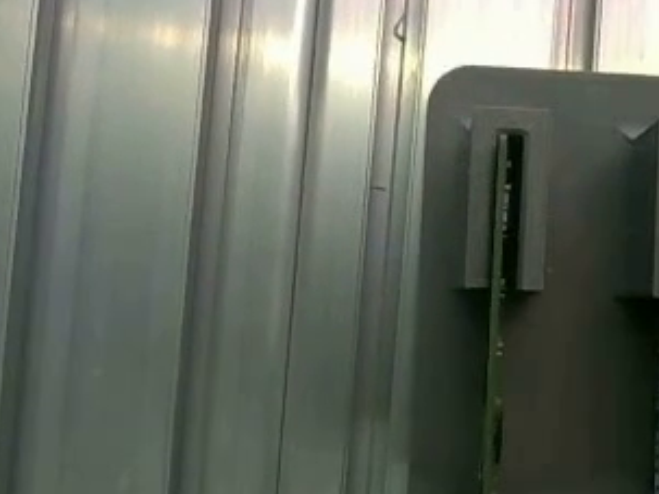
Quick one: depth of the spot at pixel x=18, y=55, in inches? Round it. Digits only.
8
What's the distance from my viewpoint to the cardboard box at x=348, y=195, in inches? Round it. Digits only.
not visible
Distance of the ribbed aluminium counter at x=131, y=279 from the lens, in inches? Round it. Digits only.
8
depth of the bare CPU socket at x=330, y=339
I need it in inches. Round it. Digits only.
can't see any bare CPU socket
